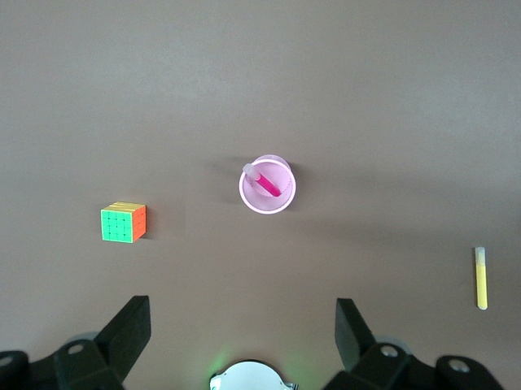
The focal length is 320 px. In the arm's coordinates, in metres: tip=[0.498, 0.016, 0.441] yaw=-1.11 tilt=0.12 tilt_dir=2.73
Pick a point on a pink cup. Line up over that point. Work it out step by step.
Pink cup: pixel (286, 197)
Going straight down, the gripper lands at: (279, 193)
Offset right in the picture ≈ 0.014 m
Offset up in the picture ≈ 0.002 m
Picture right, in the arm's axes = (cos(yaw), sin(yaw)) = (cos(-1.11), sin(-1.11)) = (0.445, -0.896)
Picture up, in the arm's axes = (-sin(yaw), cos(yaw)) = (0.896, 0.445)
Move = offset right × picture right + offset up × picture up = 0.014 × (0.445, -0.896) + 0.002 × (0.896, 0.445) = (0.008, -0.012) m
New position = tip + move = (0.498, 0.016) + (0.008, -0.012) = (0.506, 0.004) m
Distance to move = √(0.008² + (-0.012)²) = 0.014 m
Lined up already (within 0.02 m)? 0.014 < 0.02, so yes
